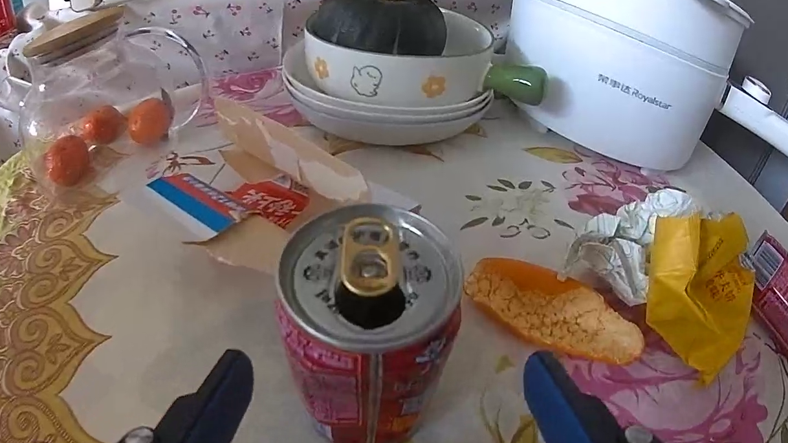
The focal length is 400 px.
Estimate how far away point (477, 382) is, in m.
0.17
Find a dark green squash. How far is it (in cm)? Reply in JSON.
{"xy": [384, 17], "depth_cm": 23.5}
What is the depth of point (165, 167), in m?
0.26
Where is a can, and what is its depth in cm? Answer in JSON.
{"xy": [370, 280], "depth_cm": 9.8}
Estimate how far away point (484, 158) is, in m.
0.29
